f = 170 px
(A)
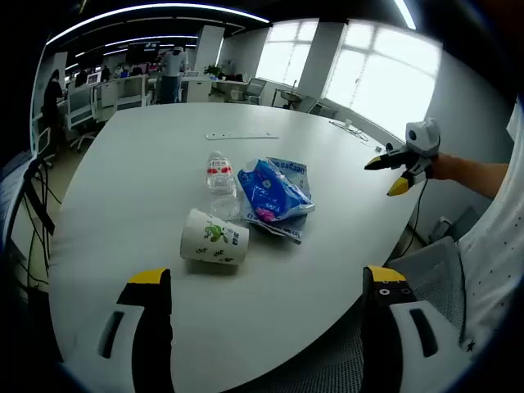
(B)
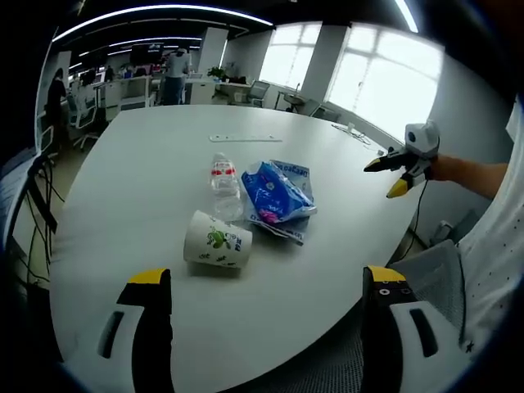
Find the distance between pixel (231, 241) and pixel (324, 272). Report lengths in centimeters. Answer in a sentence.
distance from pixel (231, 241) to pixel (324, 272) is roughly 16.9 cm

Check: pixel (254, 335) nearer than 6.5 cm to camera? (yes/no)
No

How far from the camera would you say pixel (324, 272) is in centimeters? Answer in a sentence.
By my estimate, pixel (324, 272) is 26.0 cm from the camera.

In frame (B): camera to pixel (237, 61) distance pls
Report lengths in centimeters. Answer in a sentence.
Along the camera's viewing axis, pixel (237, 61) is 469.3 cm out.

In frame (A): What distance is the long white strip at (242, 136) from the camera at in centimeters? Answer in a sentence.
Measured from the camera, the long white strip at (242, 136) is 59.9 cm away.

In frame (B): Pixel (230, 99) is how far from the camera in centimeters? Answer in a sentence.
The photo places pixel (230, 99) at a depth of 327.5 cm.

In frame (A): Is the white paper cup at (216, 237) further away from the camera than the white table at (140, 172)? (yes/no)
No

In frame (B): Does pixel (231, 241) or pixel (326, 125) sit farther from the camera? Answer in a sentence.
Comparing pixel (326, 125) and pixel (231, 241), the more distant object is pixel (326, 125).

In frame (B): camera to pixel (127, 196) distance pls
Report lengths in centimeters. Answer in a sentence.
Looking through the camera, pixel (127, 196) is about 26.6 cm away.

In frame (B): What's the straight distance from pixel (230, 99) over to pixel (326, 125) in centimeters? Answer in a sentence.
The real-world distance between pixel (230, 99) and pixel (326, 125) is approximately 276.6 cm.

